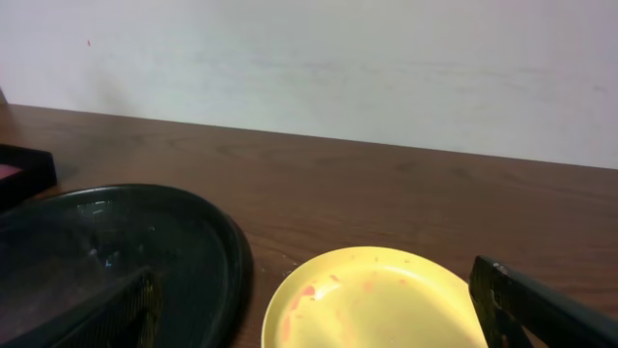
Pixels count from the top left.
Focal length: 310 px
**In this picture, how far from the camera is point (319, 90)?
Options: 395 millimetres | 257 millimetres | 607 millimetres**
607 millimetres

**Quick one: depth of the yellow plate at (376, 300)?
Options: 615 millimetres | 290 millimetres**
290 millimetres

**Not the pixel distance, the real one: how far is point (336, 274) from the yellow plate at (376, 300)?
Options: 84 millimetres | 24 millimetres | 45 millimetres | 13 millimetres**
45 millimetres

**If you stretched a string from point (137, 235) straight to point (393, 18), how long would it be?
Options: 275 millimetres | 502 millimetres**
502 millimetres

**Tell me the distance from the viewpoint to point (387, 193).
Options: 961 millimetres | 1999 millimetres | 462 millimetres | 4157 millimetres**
462 millimetres

